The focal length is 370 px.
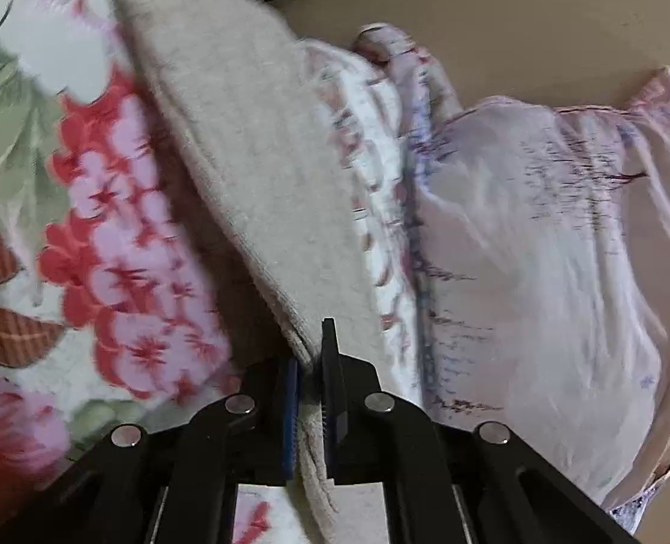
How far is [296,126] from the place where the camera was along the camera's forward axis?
13.9cm

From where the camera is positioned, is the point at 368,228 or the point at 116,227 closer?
the point at 116,227

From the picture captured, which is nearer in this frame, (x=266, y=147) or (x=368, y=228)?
(x=266, y=147)

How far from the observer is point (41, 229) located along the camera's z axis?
55 mm

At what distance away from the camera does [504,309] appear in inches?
9.49

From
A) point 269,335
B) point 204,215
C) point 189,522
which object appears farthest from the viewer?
point 269,335

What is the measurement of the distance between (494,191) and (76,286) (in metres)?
0.248

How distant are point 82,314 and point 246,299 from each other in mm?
53

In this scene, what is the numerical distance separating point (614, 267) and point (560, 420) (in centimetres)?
13.0

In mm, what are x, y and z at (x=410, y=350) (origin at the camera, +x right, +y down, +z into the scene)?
(54, 57, 257)

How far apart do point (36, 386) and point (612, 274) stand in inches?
12.71

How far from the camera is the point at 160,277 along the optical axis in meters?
0.083

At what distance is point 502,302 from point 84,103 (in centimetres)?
25.6

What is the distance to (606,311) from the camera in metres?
0.227

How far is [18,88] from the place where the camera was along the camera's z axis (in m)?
0.046

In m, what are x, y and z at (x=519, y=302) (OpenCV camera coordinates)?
(0.129, 0.023, 0.237)

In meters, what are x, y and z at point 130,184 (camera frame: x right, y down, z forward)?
(-0.047, -0.020, 0.075)

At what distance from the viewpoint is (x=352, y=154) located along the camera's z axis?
19.6cm

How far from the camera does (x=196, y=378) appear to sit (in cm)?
9.2

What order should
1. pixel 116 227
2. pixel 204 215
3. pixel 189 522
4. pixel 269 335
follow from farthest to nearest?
pixel 269 335
pixel 204 215
pixel 116 227
pixel 189 522

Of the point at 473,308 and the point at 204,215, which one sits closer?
the point at 204,215

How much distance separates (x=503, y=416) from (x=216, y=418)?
0.869ft

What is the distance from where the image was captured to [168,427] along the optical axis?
8.2 cm
